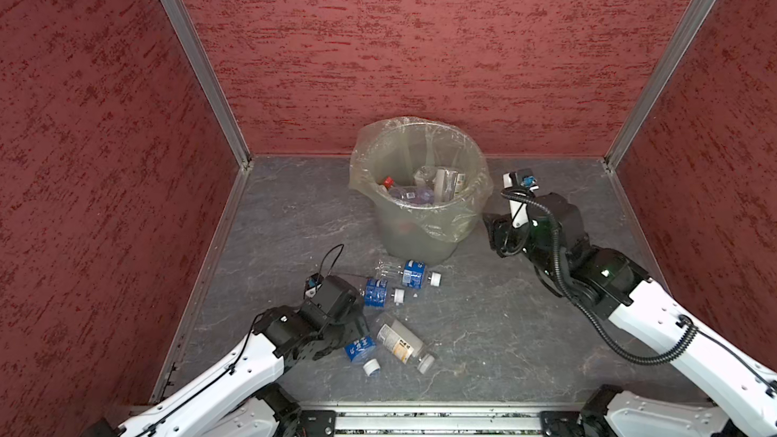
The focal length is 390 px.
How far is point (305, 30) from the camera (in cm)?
93.9
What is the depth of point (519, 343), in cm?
87.4
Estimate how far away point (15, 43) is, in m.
0.550
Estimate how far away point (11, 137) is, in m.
0.546
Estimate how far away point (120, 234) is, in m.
0.751
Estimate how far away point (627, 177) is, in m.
1.209
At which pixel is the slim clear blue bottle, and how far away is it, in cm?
(424, 195), 95.8 cm
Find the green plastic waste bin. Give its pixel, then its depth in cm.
(402, 167), 100.4 cm
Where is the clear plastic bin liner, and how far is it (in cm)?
(391, 146), 93.9 cm
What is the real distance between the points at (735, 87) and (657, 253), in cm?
46.6
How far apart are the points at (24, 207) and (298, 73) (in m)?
0.643
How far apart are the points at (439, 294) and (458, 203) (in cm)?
29.3
